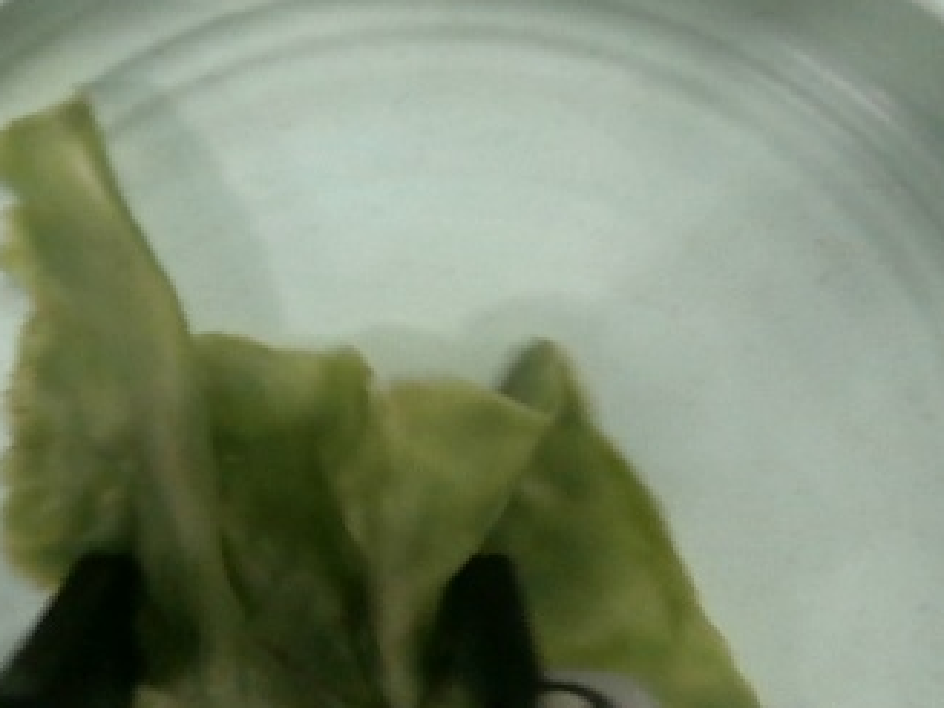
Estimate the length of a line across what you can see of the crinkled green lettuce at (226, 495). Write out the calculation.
Physical size ~ 8.0 cm
Edges: (5, 536), (594, 429)
Size in the image = sqrt((594 - 5)**2 + (536 - 429)**2) = 599 px
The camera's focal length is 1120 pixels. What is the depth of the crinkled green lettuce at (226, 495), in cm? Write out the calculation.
Depth = focal length * physical size / size in the image = 1120 * 8.0 / 599 = 15.0 cm
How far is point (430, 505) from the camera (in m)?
0.142
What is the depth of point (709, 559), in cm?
15.4
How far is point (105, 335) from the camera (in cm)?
14.1
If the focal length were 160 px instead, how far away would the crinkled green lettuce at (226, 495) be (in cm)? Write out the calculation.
Depth = focal length * physical size / size in the image = 160 * 8.0 / 599 = 2.1 cm
